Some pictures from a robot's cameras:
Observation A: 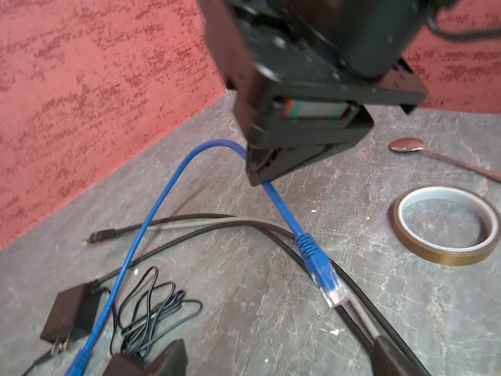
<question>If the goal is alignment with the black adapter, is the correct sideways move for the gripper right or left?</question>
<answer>left</answer>
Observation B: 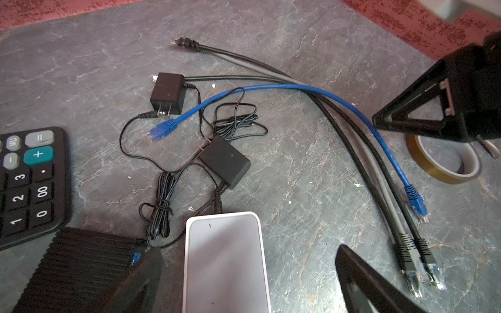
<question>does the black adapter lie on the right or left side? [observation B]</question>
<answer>left</answer>
